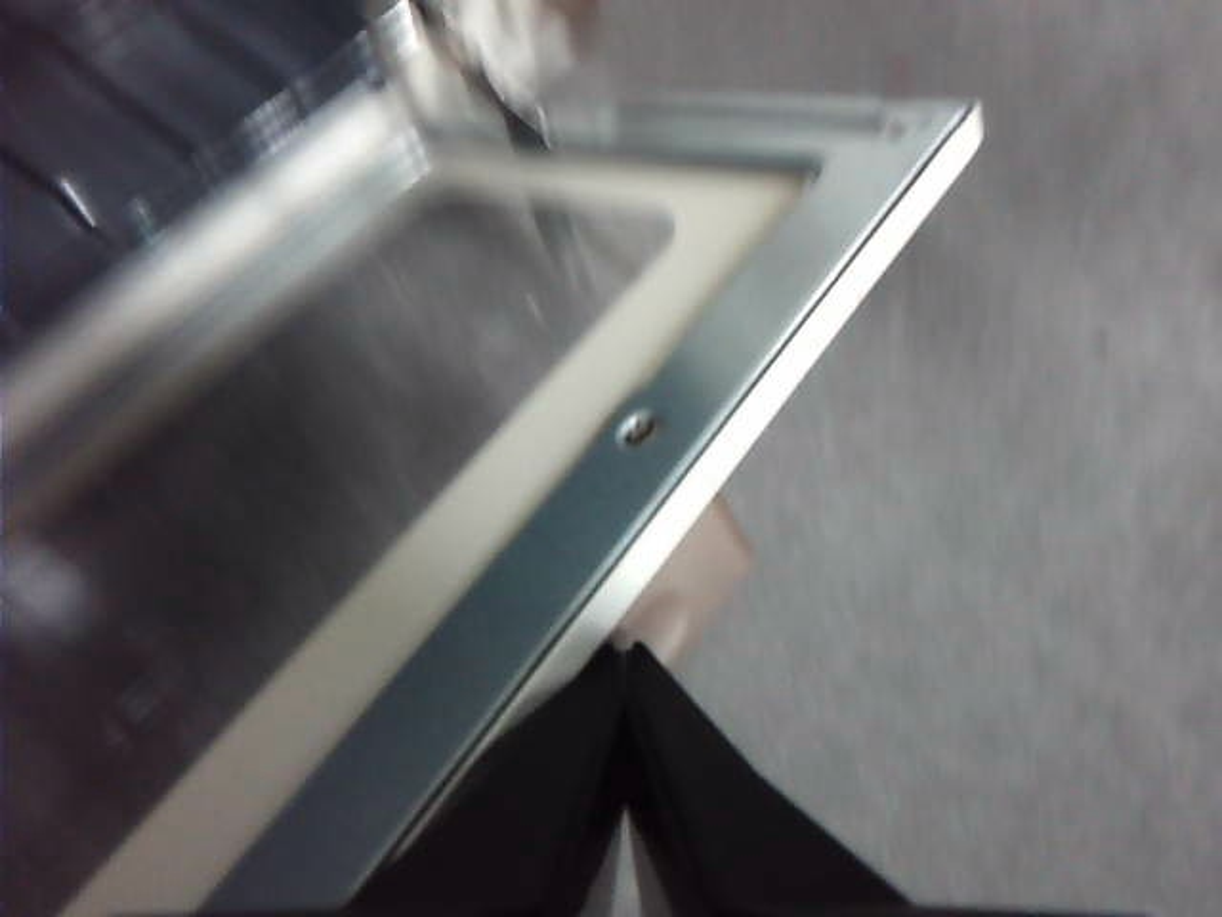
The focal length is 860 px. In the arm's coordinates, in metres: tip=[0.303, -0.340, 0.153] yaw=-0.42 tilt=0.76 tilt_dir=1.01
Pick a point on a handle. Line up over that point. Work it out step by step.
Handle: at (697, 575)
Going straight down, the gripper lands at: (572, 742)
Error right in the image ≈ 0.009 m
Error up in the image ≈ 0.012 m
Image right, in the arm's axes = (cos(yaw), sin(yaw)) = (cos(-0.42), sin(-0.42)) = (0.913, -0.408)
Image up, in the arm's axes = (-sin(yaw), cos(yaw)) = (0.408, 0.913)
Move = error right × image right + error up × image up = 0.009 × (0.913, -0.408) + 0.012 × (0.408, 0.913) = (0.013, 0.007) m
Goal = tip + move = (0.303, -0.340) + (0.013, 0.007) = (0.316, -0.333) m
Distance to move = √(0.013² + 0.007²) = 0.015 m
Lined up to begin with (within 0.02 m)? 0.015 < 0.02, so yes
